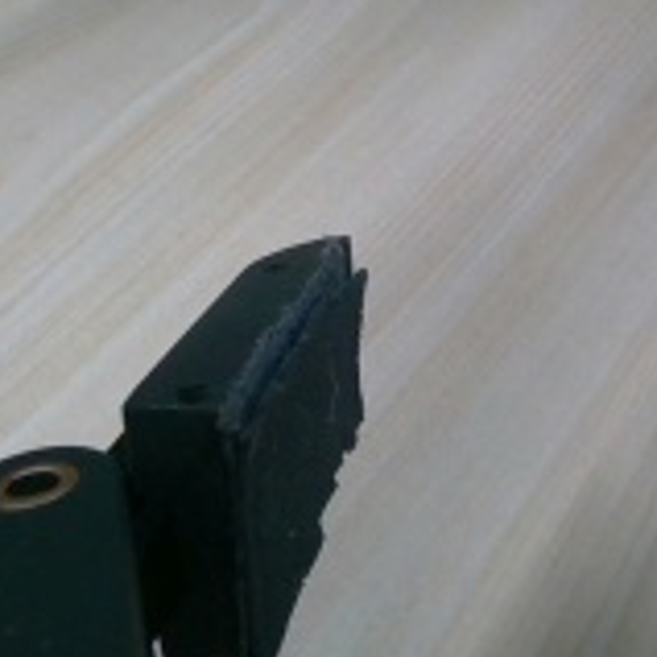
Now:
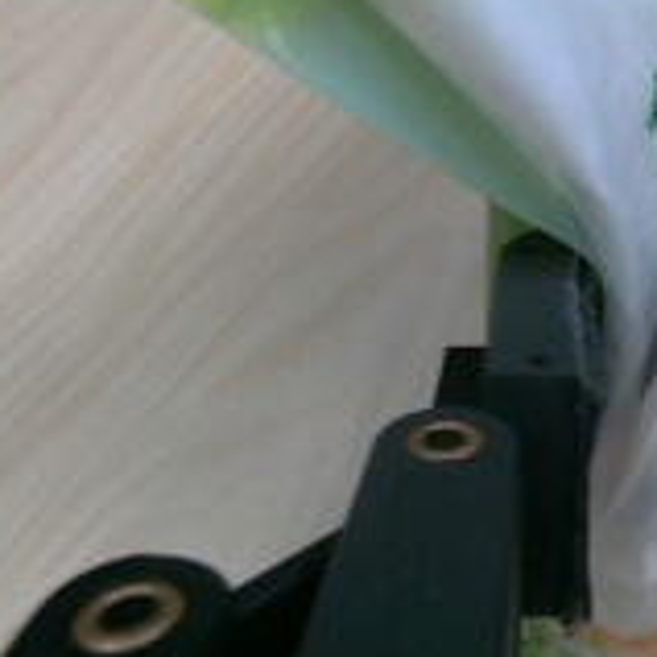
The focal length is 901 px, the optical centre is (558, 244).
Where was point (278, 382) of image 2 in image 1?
out of view
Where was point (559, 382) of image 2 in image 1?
on the gripper
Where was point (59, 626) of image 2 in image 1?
on the gripper
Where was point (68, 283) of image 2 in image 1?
out of view
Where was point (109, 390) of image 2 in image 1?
out of view
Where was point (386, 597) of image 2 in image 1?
on the gripper
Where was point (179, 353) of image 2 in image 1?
out of view
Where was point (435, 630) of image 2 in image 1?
on the gripper
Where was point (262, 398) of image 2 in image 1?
out of view
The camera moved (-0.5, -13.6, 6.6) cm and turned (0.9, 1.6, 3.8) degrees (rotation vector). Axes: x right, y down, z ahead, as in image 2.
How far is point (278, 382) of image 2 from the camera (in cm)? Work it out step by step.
Same point in image 1: out of view, so can't triangulate
Estimated depth ≈ 20.0 cm
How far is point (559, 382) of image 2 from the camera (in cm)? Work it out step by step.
Same point in image 1: it moves with the camera, so can't triangulate
Estimated depth ≈ 7.5 cm
